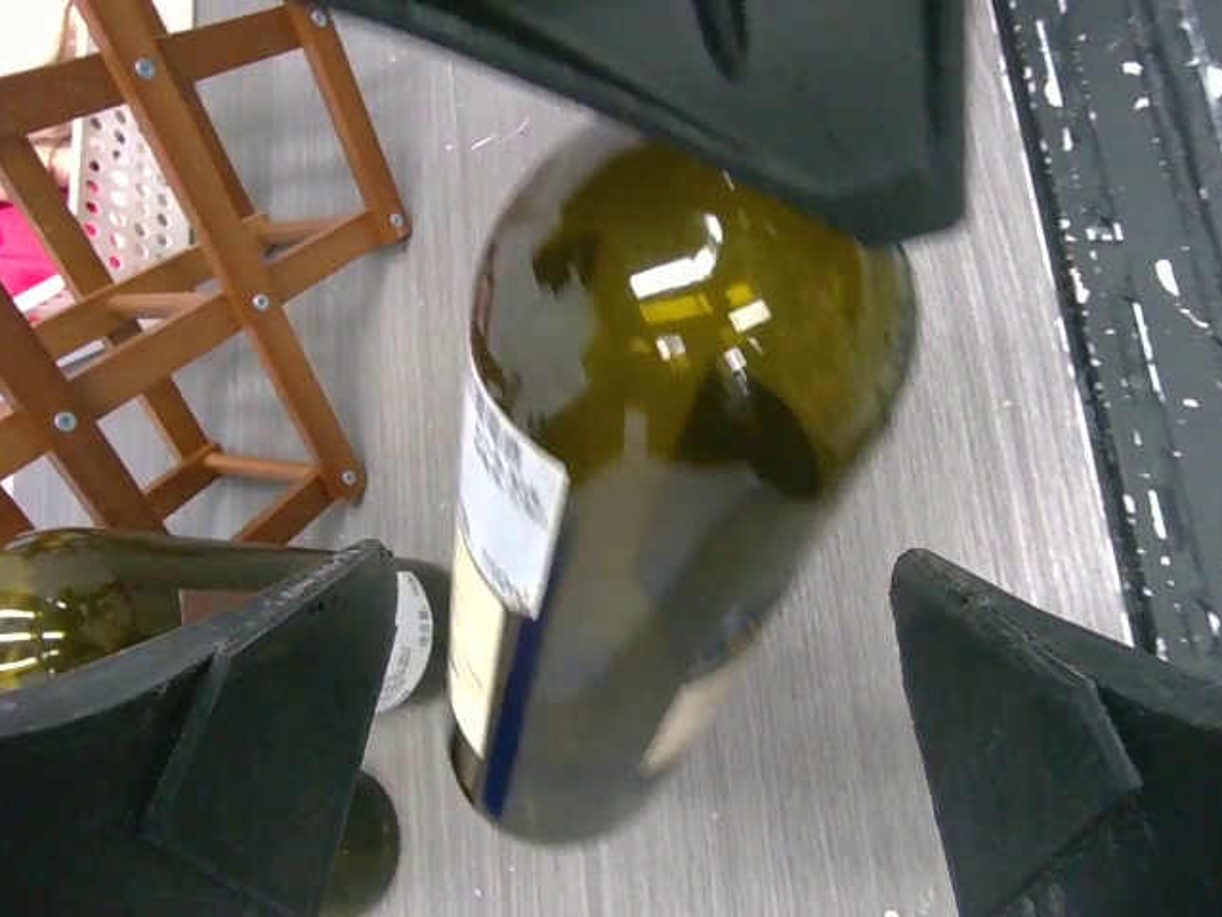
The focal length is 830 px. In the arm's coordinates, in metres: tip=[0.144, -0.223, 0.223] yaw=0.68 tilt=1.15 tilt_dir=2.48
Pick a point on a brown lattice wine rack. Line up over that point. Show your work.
Brown lattice wine rack: at (252, 298)
Where the gripper would land: (640, 562)
Error right in the image ≈ -0.264 m
Error up in the image ≈ 0.147 m
Image right, in the arm's axes = (cos(yaw), sin(yaw)) = (cos(0.68), sin(0.68)) = (0.778, 0.629)
Image up, in the arm's axes = (-sin(yaw), cos(yaw)) = (-0.629, 0.778)
Move = error right × image right + error up × image up = -0.264 × (0.778, 0.629) + 0.147 × (-0.629, 0.778) = (-0.298, -0.052) m
Goal = tip + move = (0.144, -0.223) + (-0.298, -0.052) = (-0.154, -0.275) m
Distance to move = √((-0.298)² + (-0.052)²) = 0.303 m
Lined up before moving (within 0.02 m)? 0.303 ≥ 0.02, so no
